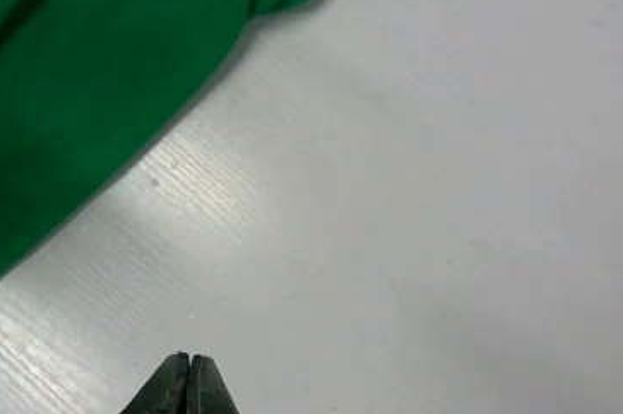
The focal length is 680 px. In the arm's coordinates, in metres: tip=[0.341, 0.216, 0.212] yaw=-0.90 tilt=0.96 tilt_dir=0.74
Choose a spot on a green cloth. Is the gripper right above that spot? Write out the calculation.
Green cloth: pixel (88, 4)
Spot straight below the gripper: (250, 353)
Offset right in the image ≈ -0.083 m
Offset up in the image ≈ 0.182 m
Image right, in the arm's axes = (cos(yaw), sin(yaw)) = (cos(-0.90), sin(-0.90)) = (0.622, -0.783)
Image up, in the arm's axes = (-sin(yaw), cos(yaw)) = (0.783, 0.622)
Move = offset right × image right + offset up × image up = -0.083 × (0.622, -0.783) + 0.182 × (0.783, 0.622) = (0.091, 0.178) m
Goal = tip + move = (0.341, 0.216) + (0.091, 0.178) = (0.432, 0.394) m
Length of the move = √(0.091² + 0.178²) = 0.200 m
Lined up (within 0.02 m)? 0.200 ≥ 0.02, so no
